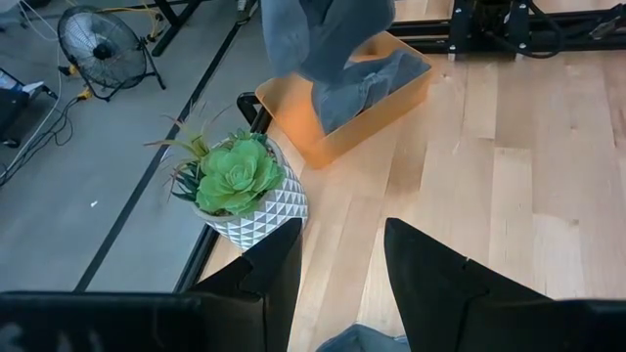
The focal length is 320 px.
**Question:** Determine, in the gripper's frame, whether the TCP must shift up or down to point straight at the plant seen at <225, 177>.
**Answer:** down

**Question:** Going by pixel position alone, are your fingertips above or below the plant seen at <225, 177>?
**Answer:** below

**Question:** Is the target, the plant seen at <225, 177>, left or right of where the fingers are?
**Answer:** left

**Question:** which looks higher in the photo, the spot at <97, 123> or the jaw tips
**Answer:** the spot at <97, 123>

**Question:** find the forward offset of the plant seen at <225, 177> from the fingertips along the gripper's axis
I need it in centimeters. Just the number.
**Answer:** 24.1

